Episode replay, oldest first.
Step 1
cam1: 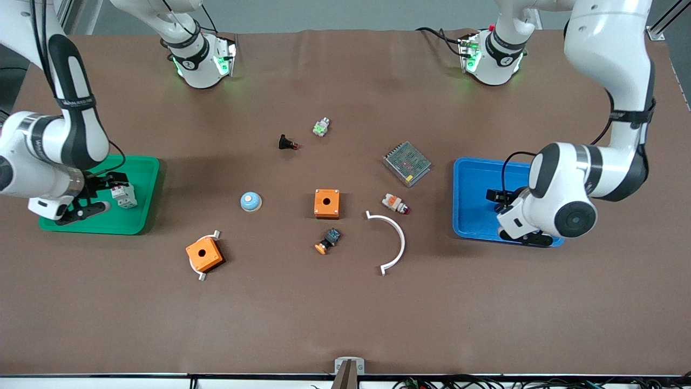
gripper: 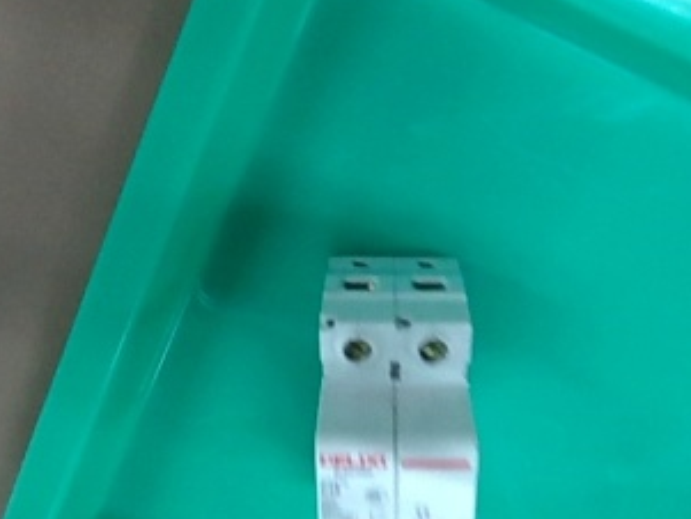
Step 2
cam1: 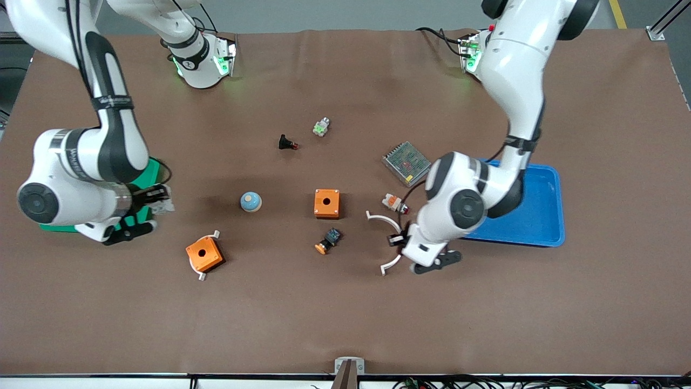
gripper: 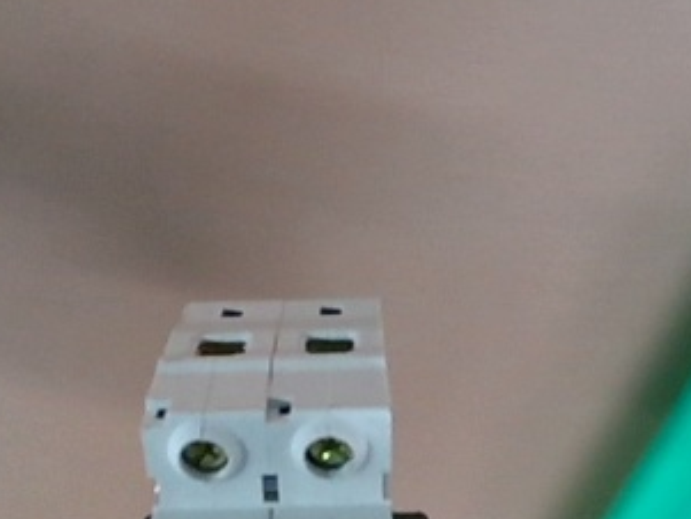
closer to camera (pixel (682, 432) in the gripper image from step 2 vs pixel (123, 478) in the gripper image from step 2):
pixel (682, 432) in the gripper image from step 2
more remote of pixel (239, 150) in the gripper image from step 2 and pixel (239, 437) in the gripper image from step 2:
pixel (239, 150) in the gripper image from step 2
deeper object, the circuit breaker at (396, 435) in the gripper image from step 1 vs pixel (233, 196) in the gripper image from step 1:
pixel (233, 196) in the gripper image from step 1
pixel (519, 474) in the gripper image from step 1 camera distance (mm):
270
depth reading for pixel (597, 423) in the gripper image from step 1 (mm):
262
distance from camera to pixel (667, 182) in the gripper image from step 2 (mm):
297
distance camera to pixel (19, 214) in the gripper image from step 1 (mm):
245
